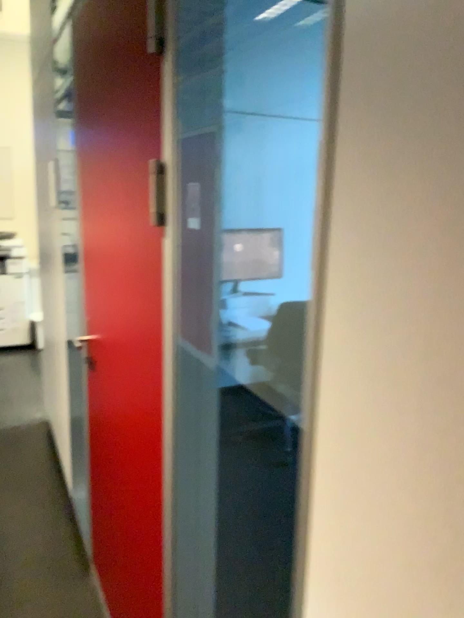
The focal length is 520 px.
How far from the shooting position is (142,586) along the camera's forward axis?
5.08ft

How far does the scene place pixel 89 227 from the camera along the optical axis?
1764 millimetres

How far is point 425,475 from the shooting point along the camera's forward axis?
42 cm

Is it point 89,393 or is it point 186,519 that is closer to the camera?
point 186,519

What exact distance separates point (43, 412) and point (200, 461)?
299 cm

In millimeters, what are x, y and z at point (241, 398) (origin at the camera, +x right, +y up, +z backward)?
(21, -194, -1047)

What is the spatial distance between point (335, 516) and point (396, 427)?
0.45ft

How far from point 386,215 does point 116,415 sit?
4.48ft

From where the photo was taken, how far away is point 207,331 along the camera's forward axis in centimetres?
98

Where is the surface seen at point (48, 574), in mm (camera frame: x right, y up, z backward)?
(-752, -1122, -2141)

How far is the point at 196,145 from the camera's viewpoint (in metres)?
0.92

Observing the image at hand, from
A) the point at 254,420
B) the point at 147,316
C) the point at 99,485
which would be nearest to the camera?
the point at 254,420

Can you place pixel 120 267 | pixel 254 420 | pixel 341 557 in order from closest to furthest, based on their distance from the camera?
pixel 341 557 → pixel 254 420 → pixel 120 267

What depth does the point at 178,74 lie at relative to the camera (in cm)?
90

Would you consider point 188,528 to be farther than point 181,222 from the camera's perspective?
Yes

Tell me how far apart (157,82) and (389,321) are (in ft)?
2.68

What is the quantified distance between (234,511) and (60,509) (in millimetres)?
1818

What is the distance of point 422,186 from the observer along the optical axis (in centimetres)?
40

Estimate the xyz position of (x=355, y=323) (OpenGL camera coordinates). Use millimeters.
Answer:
(115, -20, -481)

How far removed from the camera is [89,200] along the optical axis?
5.61ft

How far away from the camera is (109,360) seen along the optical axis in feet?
5.48

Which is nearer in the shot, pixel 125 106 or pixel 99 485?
pixel 125 106
